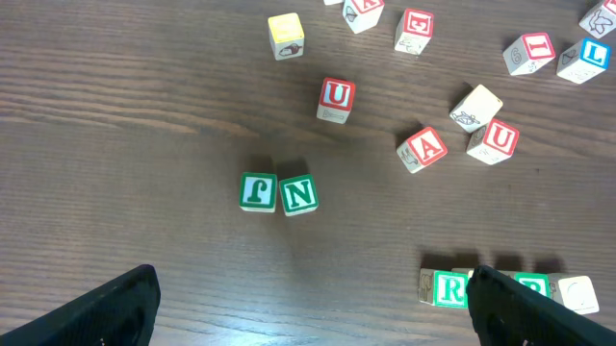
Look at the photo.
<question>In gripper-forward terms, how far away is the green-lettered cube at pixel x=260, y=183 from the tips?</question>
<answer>16.6cm</answer>
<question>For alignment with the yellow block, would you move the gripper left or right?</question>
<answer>Left</answer>
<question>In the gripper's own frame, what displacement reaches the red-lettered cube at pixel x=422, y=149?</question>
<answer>Right 10.3cm, down 3.4cm, forward 19.5cm</answer>
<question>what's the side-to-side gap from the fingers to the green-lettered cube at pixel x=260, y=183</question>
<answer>Left 4.2cm</answer>
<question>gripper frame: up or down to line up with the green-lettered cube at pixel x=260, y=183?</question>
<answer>Down</answer>
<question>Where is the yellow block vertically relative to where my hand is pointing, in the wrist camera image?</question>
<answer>Up 6.8cm</answer>
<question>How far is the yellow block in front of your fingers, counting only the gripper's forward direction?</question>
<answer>26.5cm</answer>
